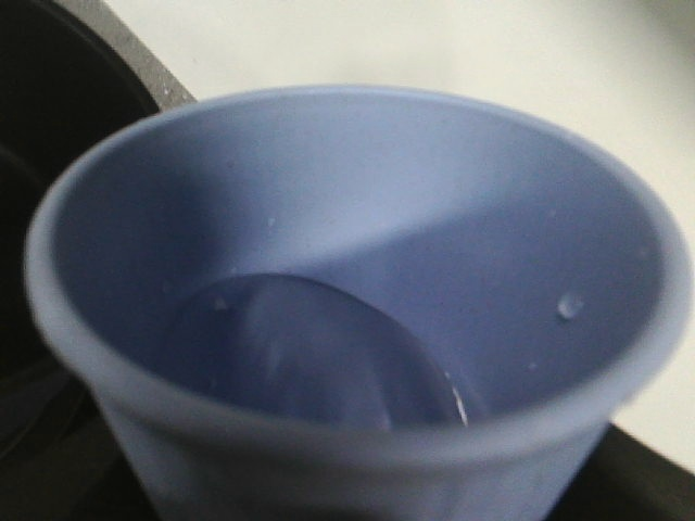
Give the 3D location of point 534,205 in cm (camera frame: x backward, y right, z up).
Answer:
(-10.3, 3.5, 0.8)

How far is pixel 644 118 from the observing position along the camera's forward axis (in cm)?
29.0

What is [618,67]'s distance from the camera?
28.5cm

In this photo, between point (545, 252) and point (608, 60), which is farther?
point (608, 60)

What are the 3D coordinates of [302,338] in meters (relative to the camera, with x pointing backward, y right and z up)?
(-0.124, -0.012, -0.021)

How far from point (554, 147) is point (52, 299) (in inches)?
3.32

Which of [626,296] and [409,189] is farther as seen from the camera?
[409,189]

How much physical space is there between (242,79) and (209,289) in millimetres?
316

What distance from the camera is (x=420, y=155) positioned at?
4.43 inches

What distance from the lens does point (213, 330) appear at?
0.377 ft

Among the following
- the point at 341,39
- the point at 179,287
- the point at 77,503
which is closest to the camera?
the point at 77,503

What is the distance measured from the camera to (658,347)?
71 millimetres

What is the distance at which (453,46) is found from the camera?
1.047ft

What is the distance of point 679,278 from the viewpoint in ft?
0.262

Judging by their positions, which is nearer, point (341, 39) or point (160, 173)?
point (160, 173)

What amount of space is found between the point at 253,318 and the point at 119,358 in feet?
0.192

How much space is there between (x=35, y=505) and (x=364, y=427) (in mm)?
67

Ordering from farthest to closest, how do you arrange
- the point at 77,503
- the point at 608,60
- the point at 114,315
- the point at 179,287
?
1. the point at 608,60
2. the point at 179,287
3. the point at 114,315
4. the point at 77,503

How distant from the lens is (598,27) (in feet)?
0.924

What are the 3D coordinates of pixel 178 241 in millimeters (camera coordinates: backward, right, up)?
(-105, -34, 2)

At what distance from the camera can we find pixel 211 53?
0.401 meters

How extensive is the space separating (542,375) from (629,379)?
36mm
